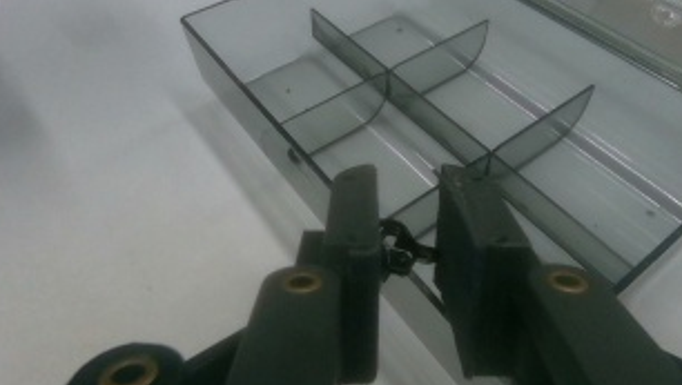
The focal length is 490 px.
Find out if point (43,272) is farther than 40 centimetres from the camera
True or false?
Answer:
false
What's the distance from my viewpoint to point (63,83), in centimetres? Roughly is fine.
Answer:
Point (63,83) lies at roughly 25 centimetres from the camera.
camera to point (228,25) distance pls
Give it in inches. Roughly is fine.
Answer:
From the lens, point (228,25) is about 8 inches away.
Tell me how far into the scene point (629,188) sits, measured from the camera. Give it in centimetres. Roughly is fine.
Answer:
From where the picture was taken, point (629,188) is about 19 centimetres away.
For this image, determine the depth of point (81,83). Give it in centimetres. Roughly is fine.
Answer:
From the viewpoint of this photo, point (81,83) is 25 centimetres away.
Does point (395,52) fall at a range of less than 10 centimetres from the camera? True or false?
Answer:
false
